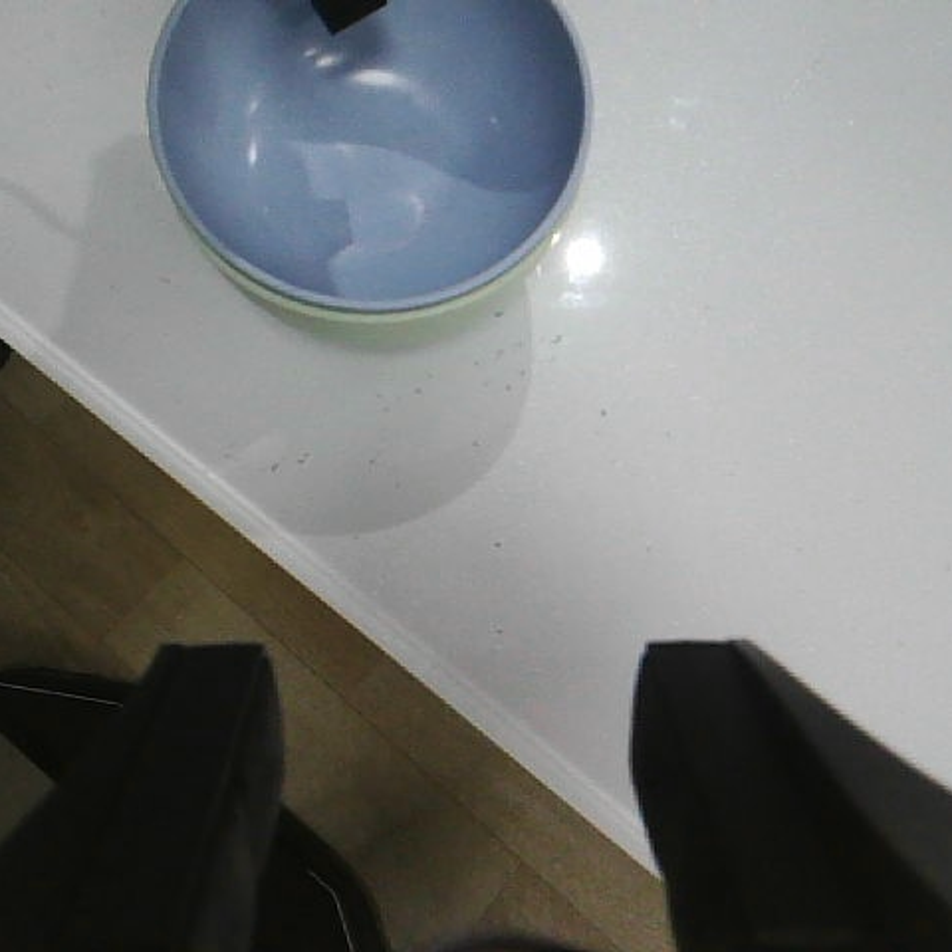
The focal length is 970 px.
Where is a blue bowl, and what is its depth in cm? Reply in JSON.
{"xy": [371, 169], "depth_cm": 37.0}
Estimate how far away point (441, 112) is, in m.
0.360
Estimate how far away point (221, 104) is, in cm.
32.9
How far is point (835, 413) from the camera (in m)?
0.345
